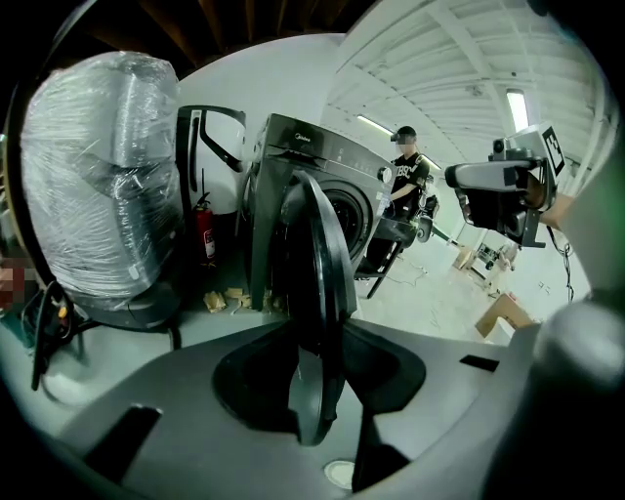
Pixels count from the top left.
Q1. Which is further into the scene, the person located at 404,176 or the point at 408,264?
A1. The point at 408,264 is more distant.

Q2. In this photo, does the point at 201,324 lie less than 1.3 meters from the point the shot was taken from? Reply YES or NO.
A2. YES

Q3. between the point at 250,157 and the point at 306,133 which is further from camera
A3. My answer is the point at 250,157.

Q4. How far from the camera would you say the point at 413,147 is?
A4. I'd say 1.001 meters.

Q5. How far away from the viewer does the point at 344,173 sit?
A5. The depth is 0.477 meters.

